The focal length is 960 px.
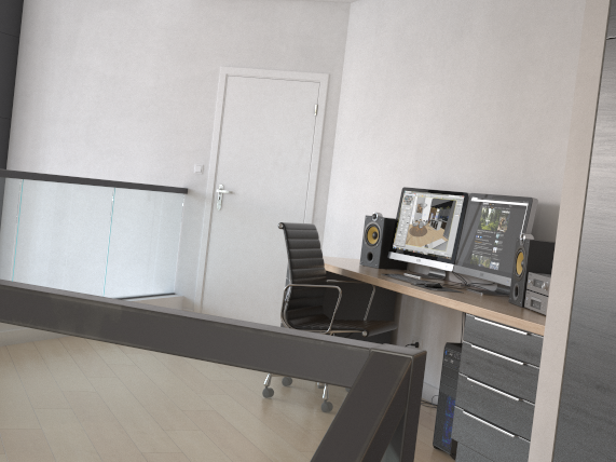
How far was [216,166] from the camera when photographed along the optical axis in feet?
26.2

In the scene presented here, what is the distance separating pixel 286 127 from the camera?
775 cm

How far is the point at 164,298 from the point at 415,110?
9.02 ft

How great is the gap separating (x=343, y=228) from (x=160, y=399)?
606 cm

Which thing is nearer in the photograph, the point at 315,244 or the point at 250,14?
the point at 315,244

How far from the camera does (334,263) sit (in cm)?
606

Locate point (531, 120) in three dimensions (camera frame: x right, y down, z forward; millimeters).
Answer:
(1203, -596, 5092)

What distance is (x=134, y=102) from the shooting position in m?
8.31

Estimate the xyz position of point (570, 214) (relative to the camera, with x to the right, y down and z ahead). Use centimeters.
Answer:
(104, -7, 374)

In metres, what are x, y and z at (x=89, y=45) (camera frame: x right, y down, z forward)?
(-1.90, -1.61, 8.50)

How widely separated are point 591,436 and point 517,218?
1.58m

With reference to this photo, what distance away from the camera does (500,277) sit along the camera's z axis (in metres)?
4.89

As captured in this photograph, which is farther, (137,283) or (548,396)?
(137,283)

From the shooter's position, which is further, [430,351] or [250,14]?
[250,14]

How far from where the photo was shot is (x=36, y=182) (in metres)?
6.38

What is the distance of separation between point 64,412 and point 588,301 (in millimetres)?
2696

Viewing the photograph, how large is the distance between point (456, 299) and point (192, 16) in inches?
175

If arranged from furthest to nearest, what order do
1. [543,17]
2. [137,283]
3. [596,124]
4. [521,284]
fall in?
[137,283]
[543,17]
[521,284]
[596,124]

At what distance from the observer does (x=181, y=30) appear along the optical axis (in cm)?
814

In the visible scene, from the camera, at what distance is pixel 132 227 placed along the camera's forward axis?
7.46 meters

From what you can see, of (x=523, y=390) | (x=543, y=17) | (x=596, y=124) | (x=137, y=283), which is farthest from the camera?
(x=137, y=283)

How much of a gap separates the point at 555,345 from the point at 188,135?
494cm

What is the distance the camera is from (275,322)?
7.77 meters
